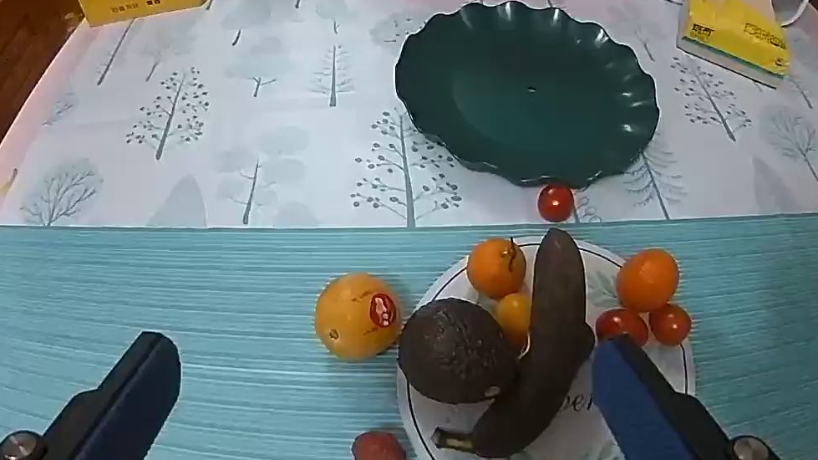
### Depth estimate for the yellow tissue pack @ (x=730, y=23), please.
roughly 44.6 cm

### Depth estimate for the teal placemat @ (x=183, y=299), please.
roughly 35.2 cm

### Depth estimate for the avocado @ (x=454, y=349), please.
roughly 26.5 cm

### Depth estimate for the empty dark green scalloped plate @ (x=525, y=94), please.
roughly 45.2 cm

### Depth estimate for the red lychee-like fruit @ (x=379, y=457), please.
roughly 25.6 cm

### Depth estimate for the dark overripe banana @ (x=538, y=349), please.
roughly 26.6 cm

